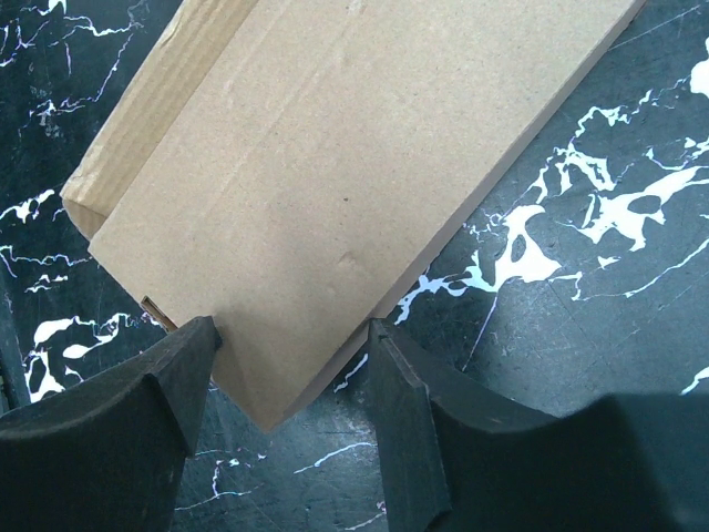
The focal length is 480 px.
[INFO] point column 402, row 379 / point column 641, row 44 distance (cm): 16
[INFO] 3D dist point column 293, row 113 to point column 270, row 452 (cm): 14
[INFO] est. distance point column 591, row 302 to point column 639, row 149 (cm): 5
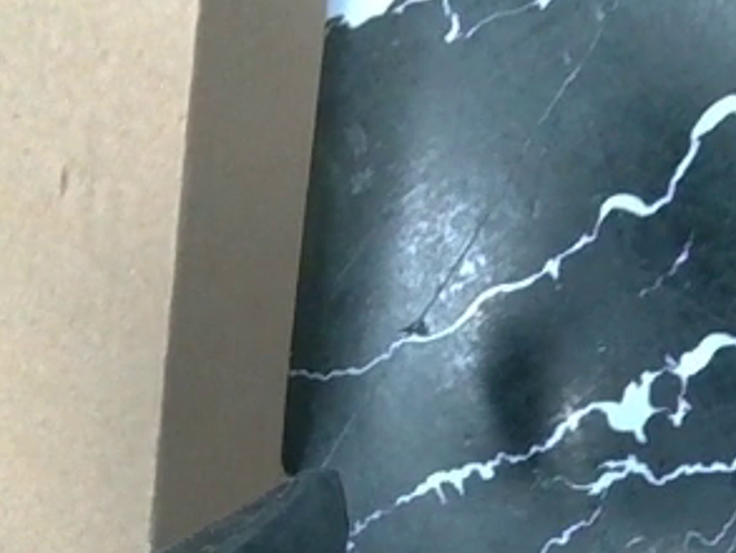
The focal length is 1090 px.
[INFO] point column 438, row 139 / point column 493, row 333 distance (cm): 4
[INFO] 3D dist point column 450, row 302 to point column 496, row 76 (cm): 4
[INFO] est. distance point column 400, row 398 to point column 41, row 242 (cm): 7
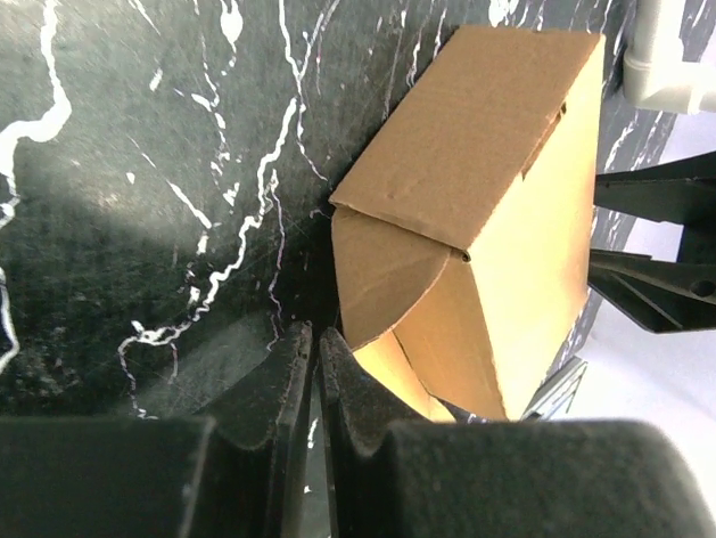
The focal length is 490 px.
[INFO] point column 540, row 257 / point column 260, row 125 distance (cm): 11
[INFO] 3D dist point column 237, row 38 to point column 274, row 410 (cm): 9
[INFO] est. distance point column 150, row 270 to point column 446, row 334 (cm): 11
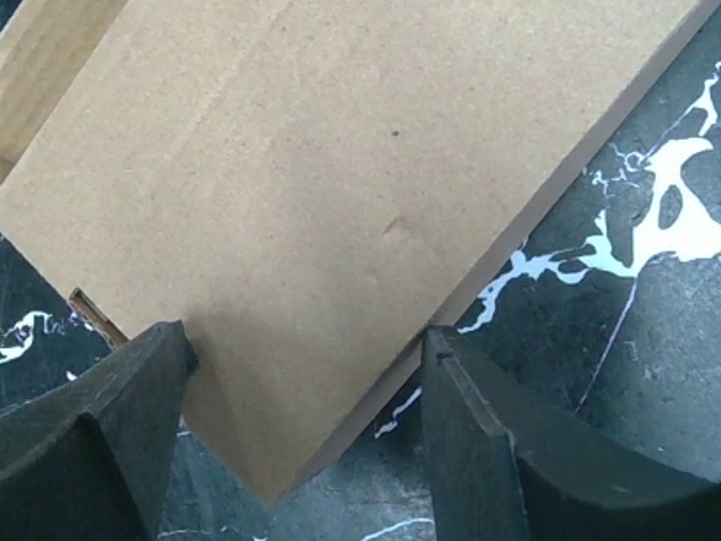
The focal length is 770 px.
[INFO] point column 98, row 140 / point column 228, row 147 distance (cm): 3
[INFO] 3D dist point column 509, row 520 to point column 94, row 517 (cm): 5
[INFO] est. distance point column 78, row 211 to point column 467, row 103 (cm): 8
